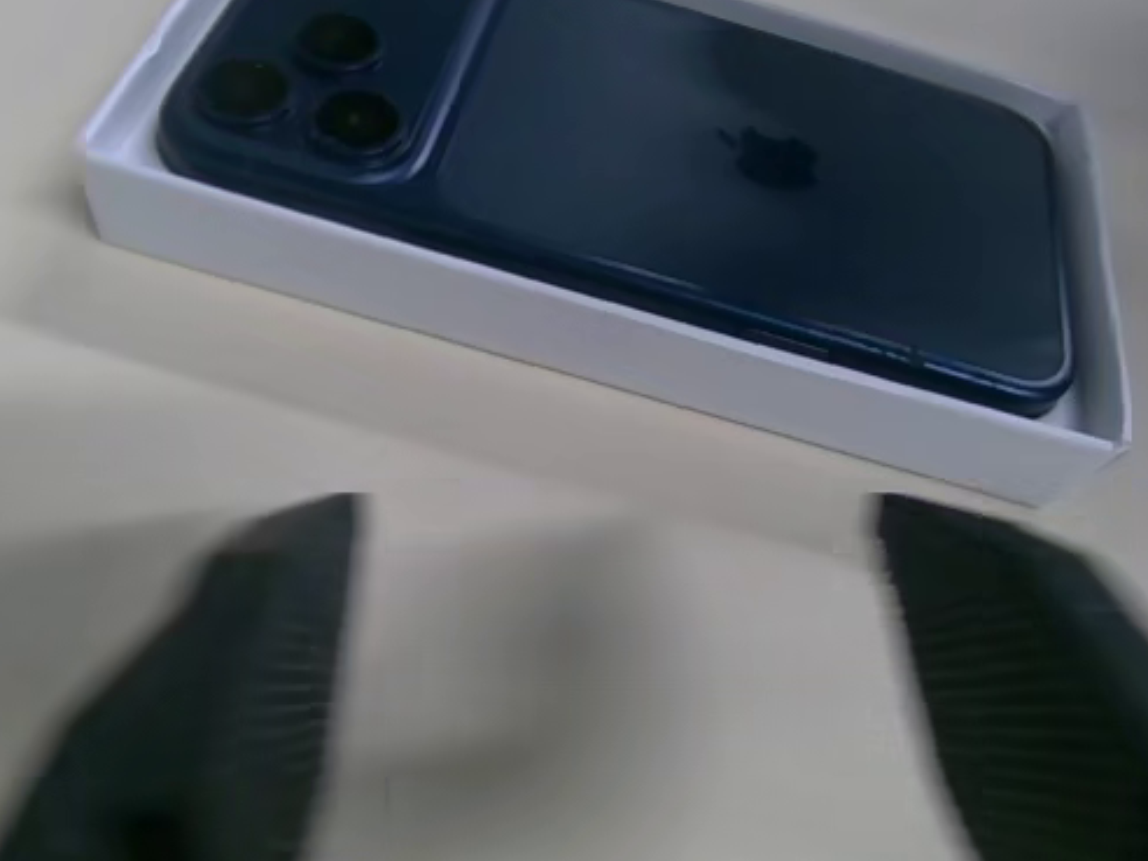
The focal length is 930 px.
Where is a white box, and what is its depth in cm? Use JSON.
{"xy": [157, 213], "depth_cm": 13.5}
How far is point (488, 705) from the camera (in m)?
0.116
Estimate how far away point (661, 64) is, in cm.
16.6
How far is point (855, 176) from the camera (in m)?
0.160
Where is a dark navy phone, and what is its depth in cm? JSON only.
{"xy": [500, 113], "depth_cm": 15.1}
